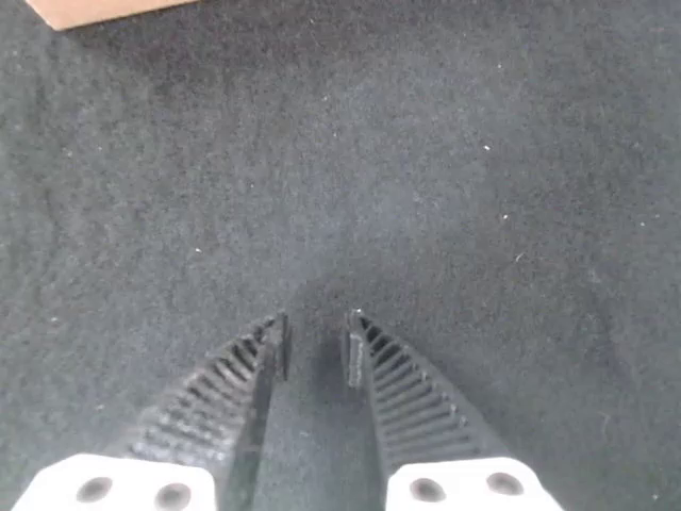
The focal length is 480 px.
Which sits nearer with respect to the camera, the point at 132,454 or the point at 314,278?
the point at 132,454

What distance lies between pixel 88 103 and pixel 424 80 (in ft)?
0.354

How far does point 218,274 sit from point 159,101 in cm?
5.8

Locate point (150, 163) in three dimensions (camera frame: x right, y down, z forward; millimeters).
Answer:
(-58, -27, 154)

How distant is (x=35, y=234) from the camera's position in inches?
6.01

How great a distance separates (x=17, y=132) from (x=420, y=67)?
131 mm

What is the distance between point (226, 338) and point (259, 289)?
1.8cm

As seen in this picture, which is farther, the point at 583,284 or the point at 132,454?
the point at 583,284

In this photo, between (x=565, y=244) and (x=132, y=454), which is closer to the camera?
(x=132, y=454)

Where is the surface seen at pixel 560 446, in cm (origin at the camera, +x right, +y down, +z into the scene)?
(7.1, 6.2, 15.2)

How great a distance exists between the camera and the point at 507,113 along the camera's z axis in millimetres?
158

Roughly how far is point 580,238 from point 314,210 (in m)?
0.086

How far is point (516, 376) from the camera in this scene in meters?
0.153

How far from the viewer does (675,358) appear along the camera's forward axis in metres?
0.154

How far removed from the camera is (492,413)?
153mm

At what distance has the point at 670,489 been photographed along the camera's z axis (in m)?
0.151

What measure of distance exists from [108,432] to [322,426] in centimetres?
6.6

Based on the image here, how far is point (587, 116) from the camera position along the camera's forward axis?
15.8 cm

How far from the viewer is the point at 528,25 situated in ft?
0.523

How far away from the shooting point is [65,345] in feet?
0.496

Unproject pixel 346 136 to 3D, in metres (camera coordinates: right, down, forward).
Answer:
(0.004, -0.036, 0.156)
